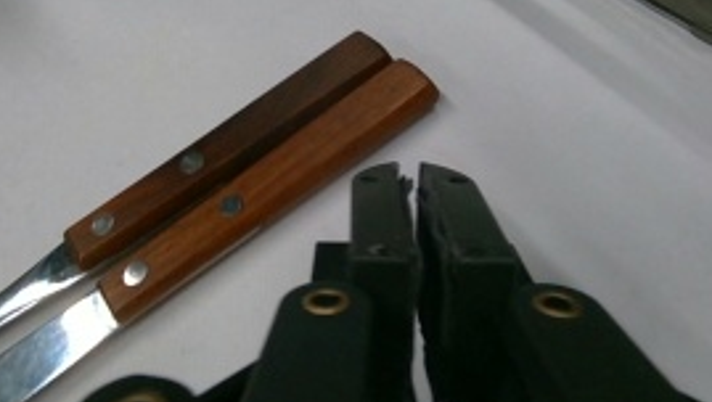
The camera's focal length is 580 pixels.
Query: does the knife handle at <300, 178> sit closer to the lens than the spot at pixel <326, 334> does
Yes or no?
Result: No
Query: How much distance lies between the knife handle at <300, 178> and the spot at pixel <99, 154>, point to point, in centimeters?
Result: 6.7
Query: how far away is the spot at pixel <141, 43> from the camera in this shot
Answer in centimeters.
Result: 18.8
